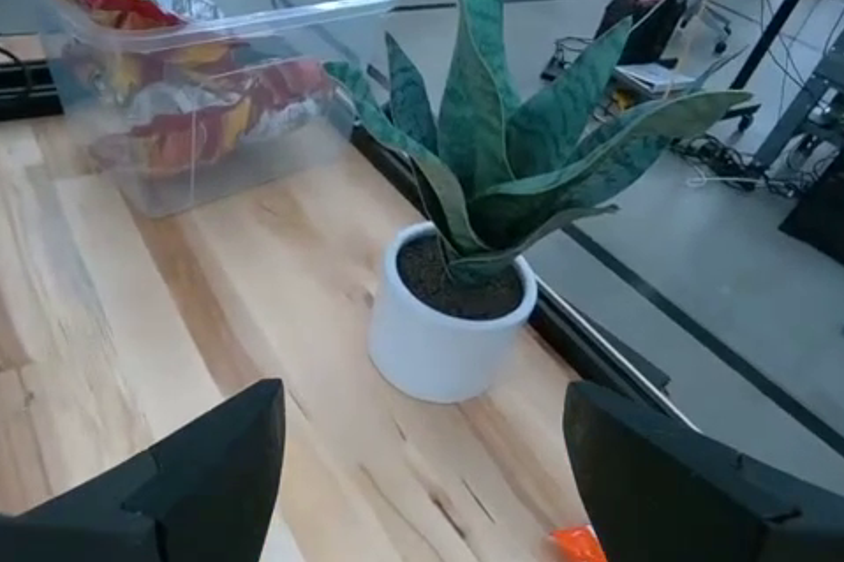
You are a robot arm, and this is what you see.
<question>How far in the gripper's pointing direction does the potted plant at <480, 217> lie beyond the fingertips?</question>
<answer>19.1 centimetres.</answer>
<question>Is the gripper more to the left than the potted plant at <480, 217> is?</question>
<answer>Yes.</answer>
